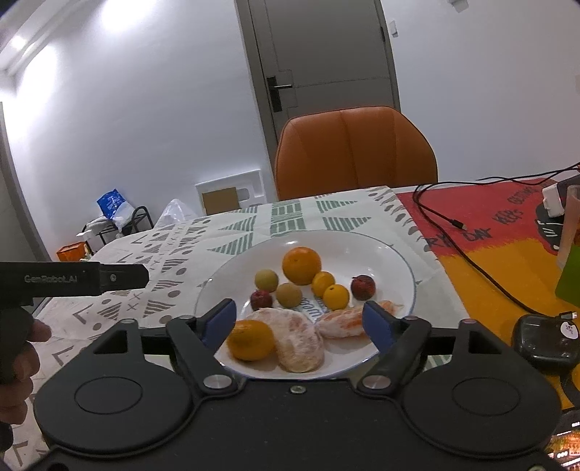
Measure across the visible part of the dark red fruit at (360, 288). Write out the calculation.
True span ≈ 2.5 cm
Opposite edges: (350, 288), (376, 288)
Span in the image = 376 - 350 = 26 px
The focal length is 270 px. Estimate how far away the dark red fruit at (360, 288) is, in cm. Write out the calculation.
Distance from the camera = focal length · true span / span in the image = 270 · 2.5 / 26 = 26.0 cm
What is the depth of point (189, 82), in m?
1.414
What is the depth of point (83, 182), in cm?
168.0
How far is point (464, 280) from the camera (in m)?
0.257
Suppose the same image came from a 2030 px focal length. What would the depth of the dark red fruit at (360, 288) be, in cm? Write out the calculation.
Distance from the camera = focal length · true span / span in the image = 2030 · 2.5 / 26 = 195.2 cm
